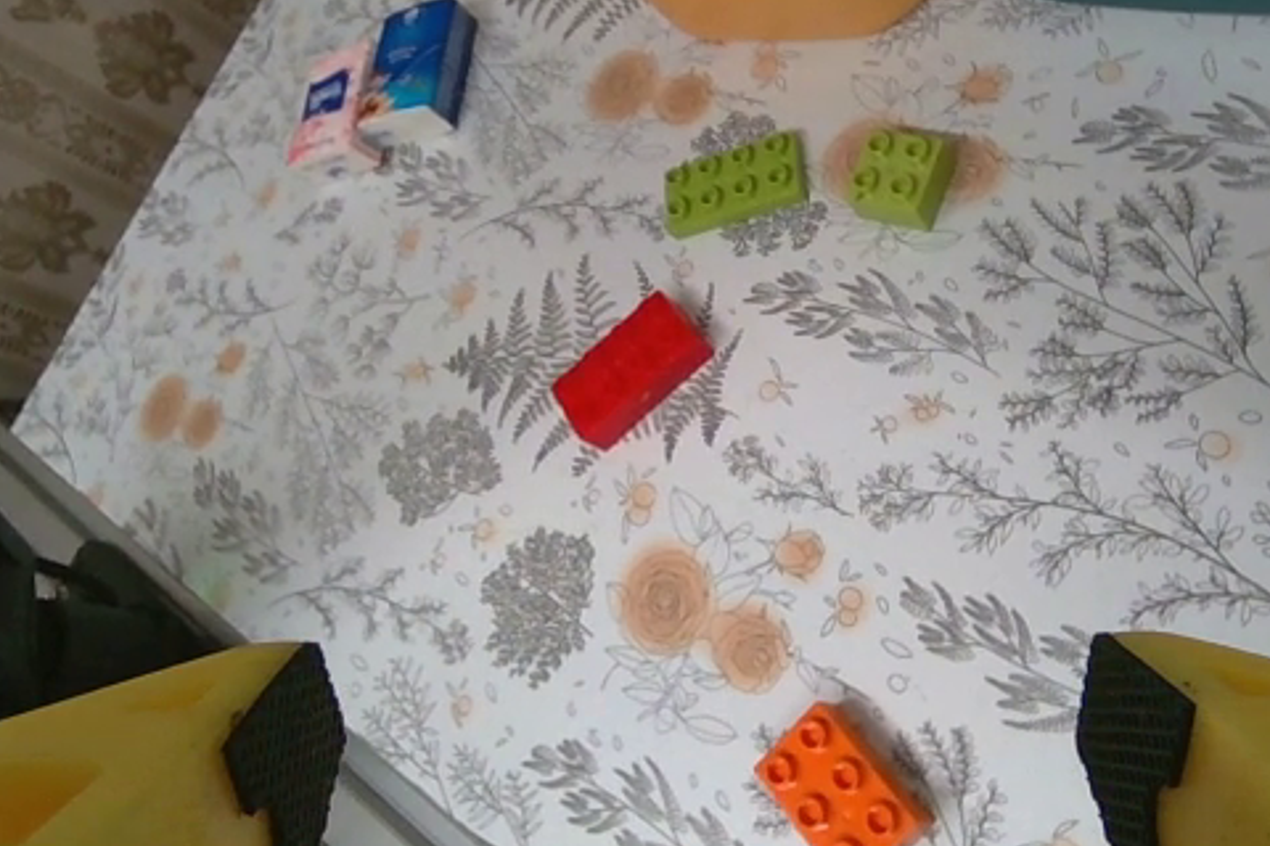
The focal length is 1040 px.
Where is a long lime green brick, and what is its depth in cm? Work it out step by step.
Location: (734, 183)
Edges: (666, 208), (804, 162)
Size in pixels = √((804 − 666)² + (208 − 162)²) = 145 px
True size ≈ 6.4 cm
Depth = focal length × true size ÷ size in pixels = 1040 × 6.4 ÷ 145 = 45.9 cm
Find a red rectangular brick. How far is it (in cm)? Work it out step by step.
Location: (631, 368)
Edges: (571, 424), (693, 315)
Size in pixels = √((693 − 571)² + (424 − 315)²) = 164 px
True size ≈ 6.7 cm
Depth = focal length × true size ÷ size in pixels = 1040 × 6.7 ÷ 164 = 42.5 cm
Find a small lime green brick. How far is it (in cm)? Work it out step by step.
Location: (903, 175)
Edges: (892, 225), (911, 127)
Size in pixels = √((911 − 892)² + (225 − 127)²) = 100 px
True size ≈ 3.9 cm
Depth = focal length × true size ÷ size in pixels = 1040 × 3.9 ÷ 100 = 40.6 cm
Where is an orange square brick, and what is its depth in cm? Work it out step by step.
Location: (842, 797)
Edges: (799, 834), (880, 762)
Size in pixels = √((880 − 799)² + (834 − 762)²) = 108 px
True size ≈ 3.4 cm
Depth = focal length × true size ÷ size in pixels = 1040 × 3.4 ÷ 108 = 32.7 cm
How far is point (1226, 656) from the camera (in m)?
0.084
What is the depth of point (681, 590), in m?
0.395
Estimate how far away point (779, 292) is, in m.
0.425
